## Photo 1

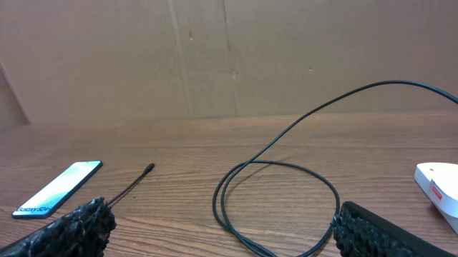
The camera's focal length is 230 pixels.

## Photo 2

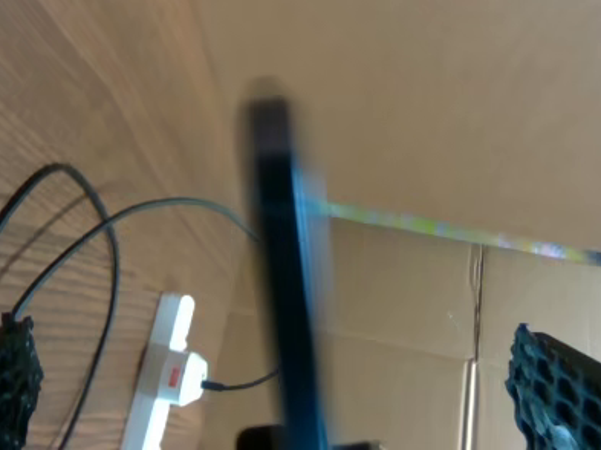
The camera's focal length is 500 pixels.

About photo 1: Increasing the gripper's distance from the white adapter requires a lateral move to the left.
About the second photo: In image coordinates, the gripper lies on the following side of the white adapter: right.
